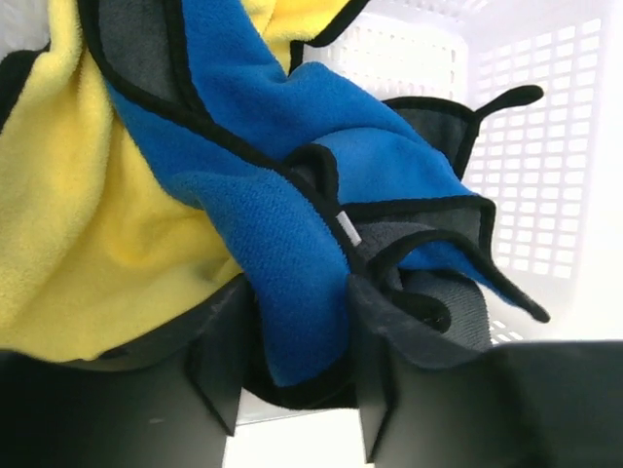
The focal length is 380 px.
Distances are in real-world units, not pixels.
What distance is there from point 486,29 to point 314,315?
247 millimetres

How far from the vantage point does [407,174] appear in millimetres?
226

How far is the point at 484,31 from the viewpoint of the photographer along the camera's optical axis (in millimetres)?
264

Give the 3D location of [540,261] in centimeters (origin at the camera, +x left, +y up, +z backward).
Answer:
(-15.4, -1.5, -25.7)

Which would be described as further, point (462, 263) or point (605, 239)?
point (605, 239)

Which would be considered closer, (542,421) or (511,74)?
(542,421)

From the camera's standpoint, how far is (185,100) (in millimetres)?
190

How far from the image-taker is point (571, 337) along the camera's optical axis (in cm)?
24.3

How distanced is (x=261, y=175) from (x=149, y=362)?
105 millimetres

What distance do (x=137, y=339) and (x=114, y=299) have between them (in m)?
0.106

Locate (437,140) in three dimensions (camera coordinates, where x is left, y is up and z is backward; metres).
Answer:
(-0.085, 0.067, -0.260)

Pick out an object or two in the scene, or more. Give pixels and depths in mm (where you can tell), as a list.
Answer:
- yellow towel (88, 223): 195 mm
- grey towel (438, 302)
- perforated white plastic basket (545, 146): 248 mm

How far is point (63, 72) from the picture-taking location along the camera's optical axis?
177mm

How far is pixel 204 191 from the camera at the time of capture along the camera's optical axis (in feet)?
0.520

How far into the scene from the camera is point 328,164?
168mm

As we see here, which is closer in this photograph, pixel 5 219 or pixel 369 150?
pixel 5 219

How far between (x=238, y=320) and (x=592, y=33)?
0.868 ft

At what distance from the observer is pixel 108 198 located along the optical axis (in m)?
0.202
